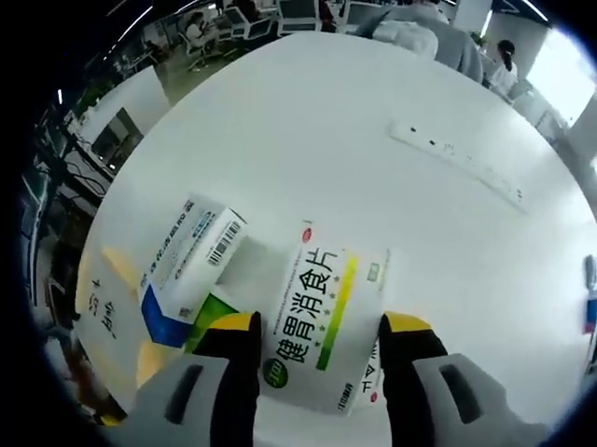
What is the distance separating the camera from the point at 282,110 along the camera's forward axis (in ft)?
0.846

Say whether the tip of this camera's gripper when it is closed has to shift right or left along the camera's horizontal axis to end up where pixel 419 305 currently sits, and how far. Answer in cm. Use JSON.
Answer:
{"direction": "right", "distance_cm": 8.4}

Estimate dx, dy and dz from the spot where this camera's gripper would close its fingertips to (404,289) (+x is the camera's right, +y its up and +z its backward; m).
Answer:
(0.069, -0.002, -0.037)

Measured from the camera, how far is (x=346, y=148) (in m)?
0.226

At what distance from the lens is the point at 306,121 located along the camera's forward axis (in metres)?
0.246

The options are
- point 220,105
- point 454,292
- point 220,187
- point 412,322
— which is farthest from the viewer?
point 220,105

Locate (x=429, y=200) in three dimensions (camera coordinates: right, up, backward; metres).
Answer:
(0.128, 0.031, -0.201)

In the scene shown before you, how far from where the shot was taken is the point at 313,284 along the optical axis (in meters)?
0.111

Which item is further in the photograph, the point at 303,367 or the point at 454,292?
the point at 454,292

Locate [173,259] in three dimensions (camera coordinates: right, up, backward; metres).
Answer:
(-0.113, -0.025, -0.123)

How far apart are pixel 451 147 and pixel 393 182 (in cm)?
14.8

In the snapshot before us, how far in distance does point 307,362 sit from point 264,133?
25.6 centimetres

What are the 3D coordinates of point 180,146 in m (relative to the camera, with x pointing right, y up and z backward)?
(-0.214, 0.126, -0.236)

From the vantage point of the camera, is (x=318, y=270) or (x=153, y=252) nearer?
(x=318, y=270)

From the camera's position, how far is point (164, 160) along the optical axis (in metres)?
0.226

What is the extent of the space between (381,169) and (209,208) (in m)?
0.184

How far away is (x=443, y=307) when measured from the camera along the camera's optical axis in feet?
0.513

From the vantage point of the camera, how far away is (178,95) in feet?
5.574

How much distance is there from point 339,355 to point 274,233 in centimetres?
12.3

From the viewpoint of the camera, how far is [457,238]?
7.24 inches

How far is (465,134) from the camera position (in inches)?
10.29

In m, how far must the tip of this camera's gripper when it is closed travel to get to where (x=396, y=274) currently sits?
0.076

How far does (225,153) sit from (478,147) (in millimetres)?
419

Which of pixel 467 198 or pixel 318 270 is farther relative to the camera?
pixel 467 198

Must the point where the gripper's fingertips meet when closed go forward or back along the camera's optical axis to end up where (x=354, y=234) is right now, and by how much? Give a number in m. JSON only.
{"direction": "forward", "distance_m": 0.057}

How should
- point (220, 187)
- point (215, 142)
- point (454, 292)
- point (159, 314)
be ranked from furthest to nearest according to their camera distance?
point (215, 142), point (220, 187), point (454, 292), point (159, 314)

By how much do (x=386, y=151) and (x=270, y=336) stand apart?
234 mm
